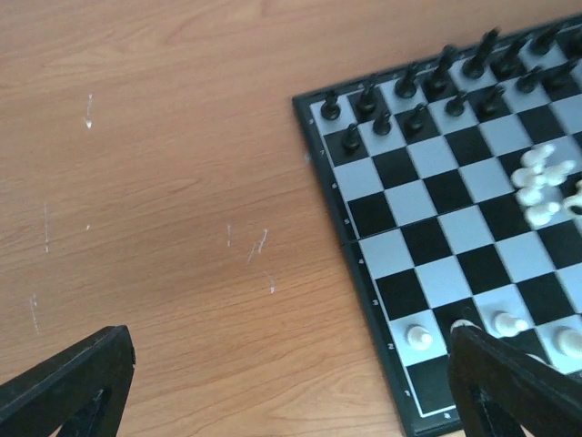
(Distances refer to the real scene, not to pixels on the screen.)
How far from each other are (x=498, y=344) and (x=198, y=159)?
291mm

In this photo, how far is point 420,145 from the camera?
0.293 metres

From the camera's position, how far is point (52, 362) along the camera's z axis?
0.230 ft

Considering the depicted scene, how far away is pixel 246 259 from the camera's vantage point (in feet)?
0.966

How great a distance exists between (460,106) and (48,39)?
430 millimetres

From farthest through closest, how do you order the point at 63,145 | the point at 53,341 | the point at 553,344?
the point at 63,145 → the point at 53,341 → the point at 553,344

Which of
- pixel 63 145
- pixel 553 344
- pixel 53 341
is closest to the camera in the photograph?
pixel 553 344

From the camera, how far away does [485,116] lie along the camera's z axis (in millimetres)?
295

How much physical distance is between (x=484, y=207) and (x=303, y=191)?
143mm

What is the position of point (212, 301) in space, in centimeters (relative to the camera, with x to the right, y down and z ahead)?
(-6.1, 6.6, 28.7)

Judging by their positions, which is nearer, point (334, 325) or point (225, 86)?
point (334, 325)

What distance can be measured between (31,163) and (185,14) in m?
0.221

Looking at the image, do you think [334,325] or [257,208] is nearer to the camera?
[334,325]

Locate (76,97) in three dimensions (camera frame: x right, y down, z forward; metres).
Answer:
(-0.216, -0.125, 0.360)

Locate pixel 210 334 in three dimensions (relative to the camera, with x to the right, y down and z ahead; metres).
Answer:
(-0.061, 0.090, 0.279)

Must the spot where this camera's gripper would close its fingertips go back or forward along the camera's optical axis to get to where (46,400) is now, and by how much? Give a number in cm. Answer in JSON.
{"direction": "back", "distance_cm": 3.2}

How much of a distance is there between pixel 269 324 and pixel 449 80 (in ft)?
0.844

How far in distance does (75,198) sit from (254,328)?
0.205m

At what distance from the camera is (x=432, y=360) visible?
24.5 centimetres

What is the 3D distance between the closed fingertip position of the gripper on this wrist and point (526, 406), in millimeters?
53

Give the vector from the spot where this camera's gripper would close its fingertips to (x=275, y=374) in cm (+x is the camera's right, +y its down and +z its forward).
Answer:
(-1.0, 8.2, 17.1)

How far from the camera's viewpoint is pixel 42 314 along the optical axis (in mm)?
296

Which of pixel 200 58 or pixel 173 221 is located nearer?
pixel 173 221

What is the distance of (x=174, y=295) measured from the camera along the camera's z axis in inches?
11.46

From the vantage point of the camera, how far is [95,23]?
1.275 feet

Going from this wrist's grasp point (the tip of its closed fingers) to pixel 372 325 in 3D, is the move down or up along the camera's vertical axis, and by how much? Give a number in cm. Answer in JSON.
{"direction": "down", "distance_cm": 4.1}

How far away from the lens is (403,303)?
0.846ft
